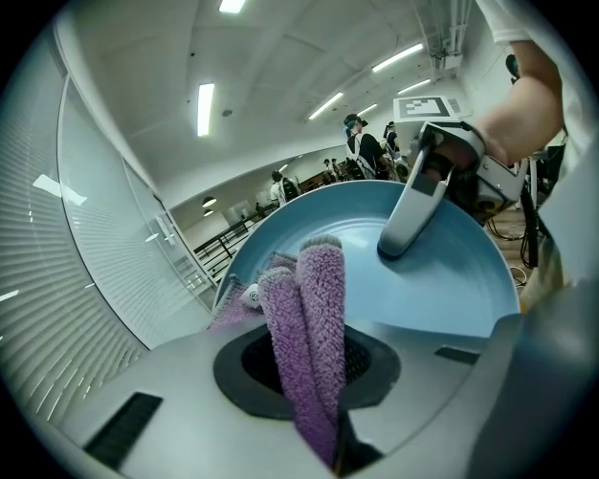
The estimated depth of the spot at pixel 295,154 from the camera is 457.9 cm.
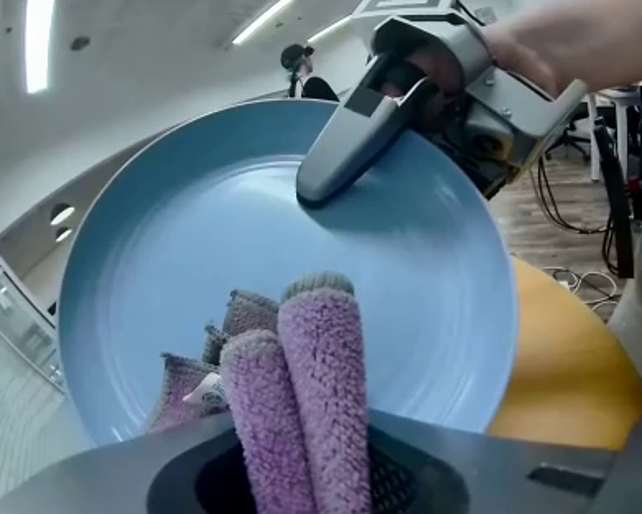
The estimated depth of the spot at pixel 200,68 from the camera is 386.7 cm.
